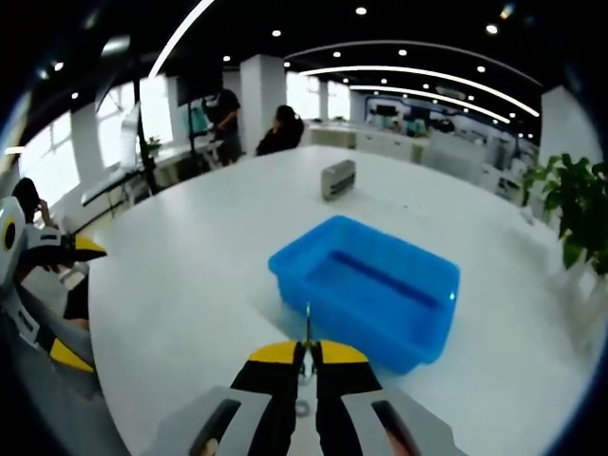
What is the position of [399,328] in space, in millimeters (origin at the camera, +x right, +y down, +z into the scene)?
(95, 89, 178)

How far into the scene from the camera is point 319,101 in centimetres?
475.6

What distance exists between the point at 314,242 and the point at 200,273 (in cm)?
16.1

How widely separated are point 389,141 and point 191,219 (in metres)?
2.536

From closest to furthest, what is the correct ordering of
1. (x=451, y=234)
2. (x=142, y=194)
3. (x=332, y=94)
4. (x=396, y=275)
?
(x=396, y=275), (x=451, y=234), (x=142, y=194), (x=332, y=94)

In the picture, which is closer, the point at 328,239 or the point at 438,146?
the point at 328,239

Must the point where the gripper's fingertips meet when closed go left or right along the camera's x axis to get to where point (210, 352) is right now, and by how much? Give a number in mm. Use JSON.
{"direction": "left", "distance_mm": 98}

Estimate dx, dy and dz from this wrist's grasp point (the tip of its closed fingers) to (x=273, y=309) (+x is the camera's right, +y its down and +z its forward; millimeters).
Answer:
(-40, 11, 80)

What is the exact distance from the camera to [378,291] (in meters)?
0.219

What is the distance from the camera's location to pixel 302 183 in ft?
1.712

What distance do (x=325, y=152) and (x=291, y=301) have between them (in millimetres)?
848

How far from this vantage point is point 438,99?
342.5 cm

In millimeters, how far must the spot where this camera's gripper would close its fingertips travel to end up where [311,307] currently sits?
51

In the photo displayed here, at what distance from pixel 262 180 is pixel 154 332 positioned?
483mm

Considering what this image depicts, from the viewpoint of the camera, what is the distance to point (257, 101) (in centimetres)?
312.9

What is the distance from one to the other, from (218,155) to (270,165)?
1.899 m

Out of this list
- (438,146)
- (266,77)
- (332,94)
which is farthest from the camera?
(332,94)

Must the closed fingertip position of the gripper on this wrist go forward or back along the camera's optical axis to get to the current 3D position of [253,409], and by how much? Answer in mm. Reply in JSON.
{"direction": "back", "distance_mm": 80}

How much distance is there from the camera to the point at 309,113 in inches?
185.26

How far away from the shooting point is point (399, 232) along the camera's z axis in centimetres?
32.7

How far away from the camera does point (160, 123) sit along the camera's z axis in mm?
2743

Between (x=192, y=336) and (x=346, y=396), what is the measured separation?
0.595 ft

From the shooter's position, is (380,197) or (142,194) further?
(142,194)

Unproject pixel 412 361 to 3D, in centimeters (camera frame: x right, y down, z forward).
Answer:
(8.1, 9.2, 11.9)

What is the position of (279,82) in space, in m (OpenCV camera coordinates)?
(-0.559, -3.272, 3.158)

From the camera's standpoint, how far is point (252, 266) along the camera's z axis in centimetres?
26.1
